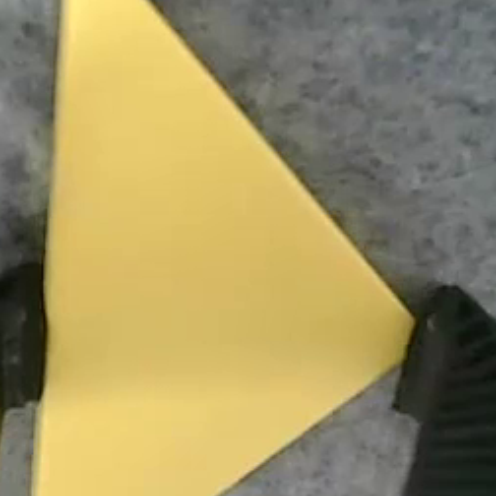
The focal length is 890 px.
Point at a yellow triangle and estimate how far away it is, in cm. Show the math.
Pixel: (219, 317)
Edges: (47, 273), (392, 293)
Apparent span = sqrt((392 - 47)^2 + (293 - 273)^2) = 346 px
Physical span ≈ 4.5 cm
Depth = focal length * physical span / apparent span = 890 * 4.5 / 346 = 11.6 cm
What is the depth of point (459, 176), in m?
0.113
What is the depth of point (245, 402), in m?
0.120
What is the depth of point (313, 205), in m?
0.111
